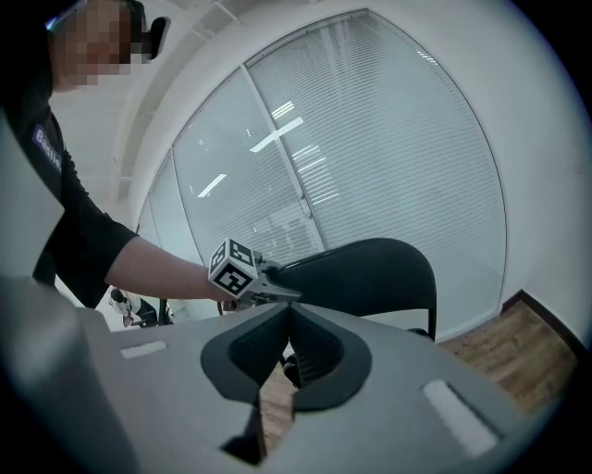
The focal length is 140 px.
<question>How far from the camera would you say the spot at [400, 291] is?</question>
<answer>Roughly 24.1 centimeters.</answer>
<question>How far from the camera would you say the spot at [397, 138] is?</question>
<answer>Roughly 51.0 centimeters.</answer>
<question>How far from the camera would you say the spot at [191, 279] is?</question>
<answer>Roughly 21.5 centimeters.</answer>
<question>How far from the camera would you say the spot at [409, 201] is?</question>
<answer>Roughly 55.3 centimeters.</answer>
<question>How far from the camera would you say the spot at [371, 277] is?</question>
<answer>Roughly 25.3 centimeters.</answer>
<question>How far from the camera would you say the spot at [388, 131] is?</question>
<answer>Roughly 51.8 centimeters.</answer>
